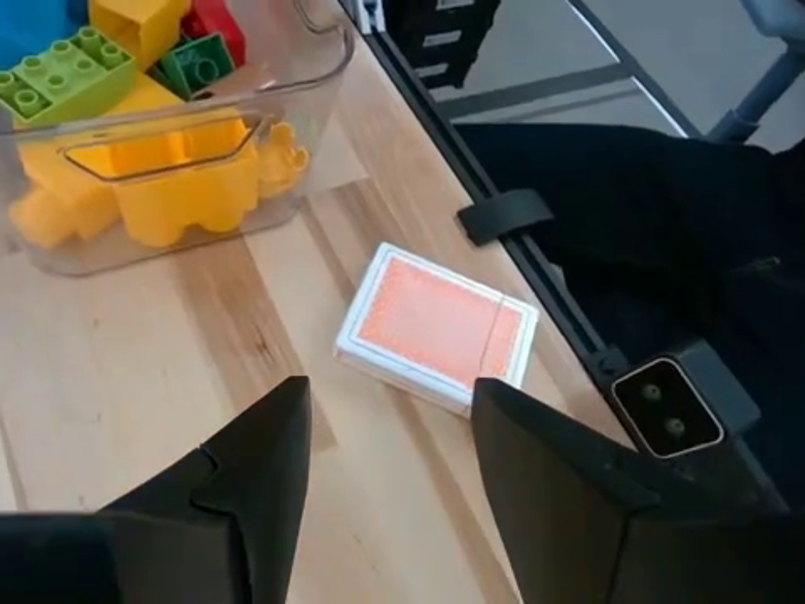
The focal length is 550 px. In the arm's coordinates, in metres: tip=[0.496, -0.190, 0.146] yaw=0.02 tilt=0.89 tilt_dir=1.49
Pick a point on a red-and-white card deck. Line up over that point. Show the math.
Red-and-white card deck: at (438, 328)
Where the gripper would land: (331, 526)
Offset right in the picture ~ 0.051 m
Offset up in the picture ~ 0.093 m
Picture right, in the arm's axes = (cos(yaw), sin(yaw)) = (cos(0.02), sin(0.02)) = (1.000, 0.020)
Picture up, in the arm's axes = (-sin(yaw), cos(yaw)) = (-0.020, 1.000)
Move = offset right * picture right + offset up * picture up = 0.051 * (1.000, 0.020) + 0.093 * (-0.020, 1.000) = (0.049, 0.094) m
New position = tip + move = (0.496, -0.190) + (0.049, 0.094) = (0.545, -0.096) m
Distance to move = sqrt(0.049**2 + 0.094**2) = 0.106 m
Lined up already (within 0.02 m)? 0.106 >= 0.02, so no
